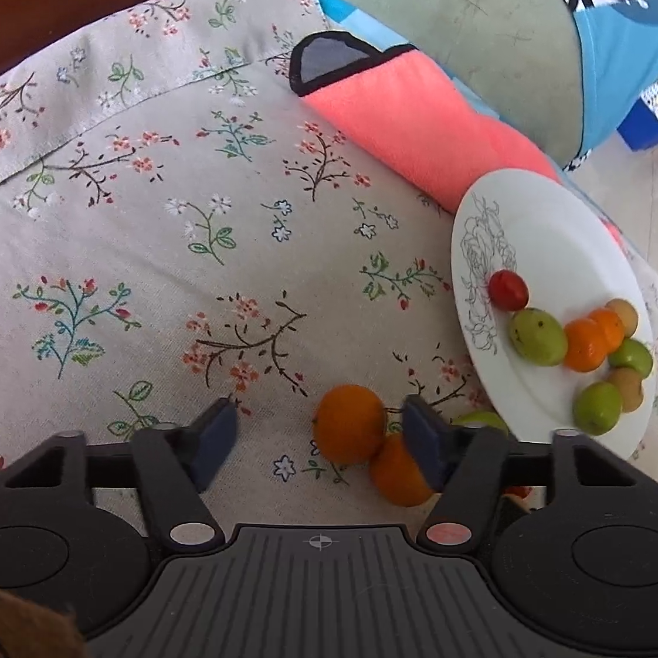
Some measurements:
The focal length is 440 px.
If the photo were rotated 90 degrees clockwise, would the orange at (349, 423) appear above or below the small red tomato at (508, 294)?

Above

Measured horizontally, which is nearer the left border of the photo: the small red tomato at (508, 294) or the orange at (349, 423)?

The orange

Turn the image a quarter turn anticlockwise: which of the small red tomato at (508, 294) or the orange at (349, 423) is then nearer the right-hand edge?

The orange

